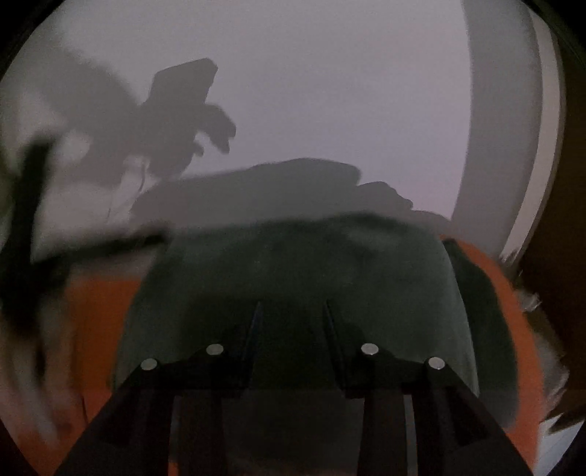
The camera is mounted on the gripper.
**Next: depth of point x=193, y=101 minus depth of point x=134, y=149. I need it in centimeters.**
Roughly -4.2 cm.

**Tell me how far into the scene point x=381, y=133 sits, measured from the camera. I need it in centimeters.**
Roughly 25.1 cm.

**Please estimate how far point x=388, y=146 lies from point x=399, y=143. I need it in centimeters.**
Roughly 1.8 cm.

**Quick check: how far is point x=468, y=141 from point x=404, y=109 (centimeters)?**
Roughly 12.2 cm.

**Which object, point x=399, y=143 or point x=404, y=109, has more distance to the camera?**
Point x=399, y=143.

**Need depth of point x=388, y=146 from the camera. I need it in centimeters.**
Roughly 26.3 cm.

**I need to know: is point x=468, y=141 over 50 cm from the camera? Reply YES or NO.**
NO.

